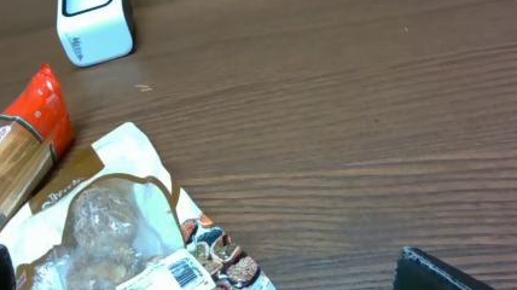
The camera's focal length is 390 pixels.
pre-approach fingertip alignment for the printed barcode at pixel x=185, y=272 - Left by 0.01 metres, then down by 0.10 metres
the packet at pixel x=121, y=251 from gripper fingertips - 0.18 metres
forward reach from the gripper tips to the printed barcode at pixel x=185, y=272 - 0.10 metres
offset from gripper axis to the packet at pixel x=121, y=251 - Left by 0.05 metres, then down by 0.11 metres
